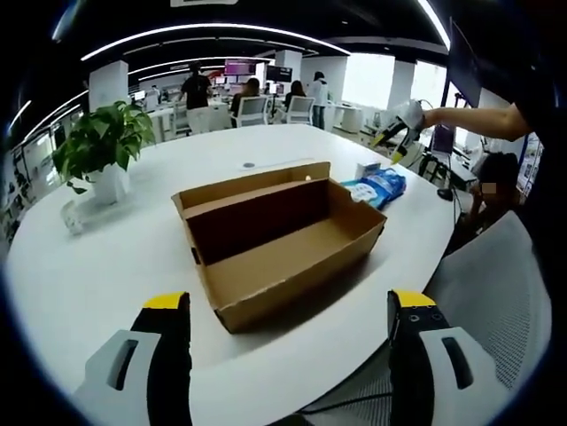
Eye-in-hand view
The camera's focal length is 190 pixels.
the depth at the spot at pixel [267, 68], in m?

3.02 metres.

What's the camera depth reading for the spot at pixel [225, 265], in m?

0.29 metres.

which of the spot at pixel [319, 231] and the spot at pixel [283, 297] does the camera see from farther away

The spot at pixel [319, 231].

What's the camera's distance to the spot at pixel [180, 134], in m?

2.53 metres.

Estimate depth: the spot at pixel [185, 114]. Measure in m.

2.34 metres.

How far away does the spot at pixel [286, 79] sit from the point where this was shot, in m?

3.31 metres.

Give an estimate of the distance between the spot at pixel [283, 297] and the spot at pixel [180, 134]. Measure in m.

3.24 metres.

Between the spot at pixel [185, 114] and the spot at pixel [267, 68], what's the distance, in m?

1.95 metres.

